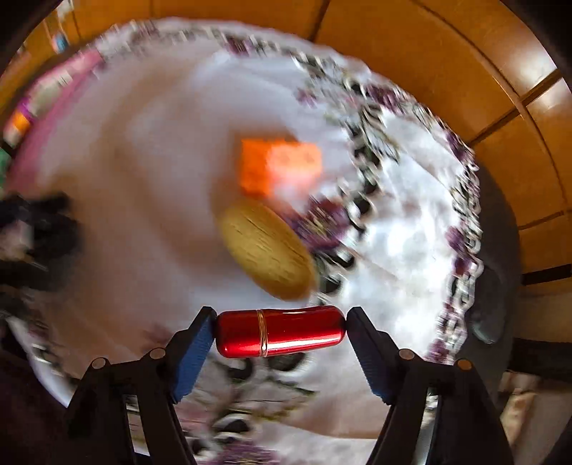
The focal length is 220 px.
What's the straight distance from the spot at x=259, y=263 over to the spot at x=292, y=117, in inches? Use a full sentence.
In the real scene, the spot at x=259, y=263 and the spot at x=292, y=117 are separated by 6.2 inches, point to point.

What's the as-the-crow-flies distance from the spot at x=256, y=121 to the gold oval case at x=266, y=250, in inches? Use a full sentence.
The spot at x=256, y=121 and the gold oval case at x=266, y=250 are 5.3 inches apart.

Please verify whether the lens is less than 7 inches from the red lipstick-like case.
yes

